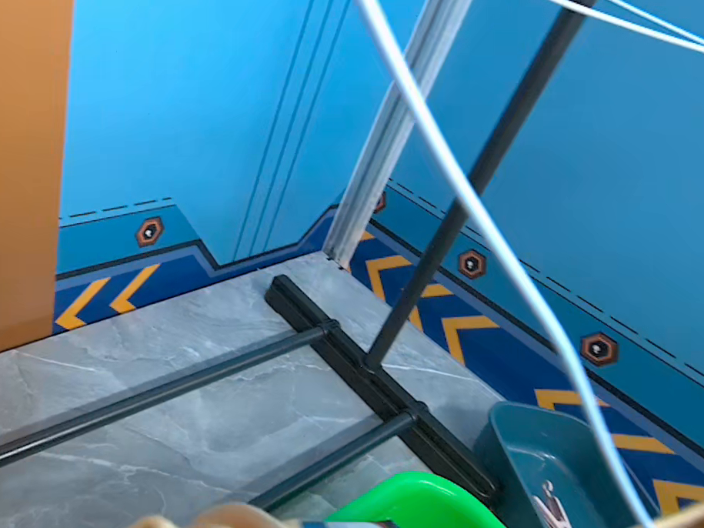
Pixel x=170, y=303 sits 713 mm from the camera.
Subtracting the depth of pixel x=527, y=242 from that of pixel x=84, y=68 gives -437 mm.
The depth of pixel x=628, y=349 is 849 mm.
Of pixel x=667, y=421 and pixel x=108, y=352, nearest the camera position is pixel x=108, y=352.
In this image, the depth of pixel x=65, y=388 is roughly 523 mm.
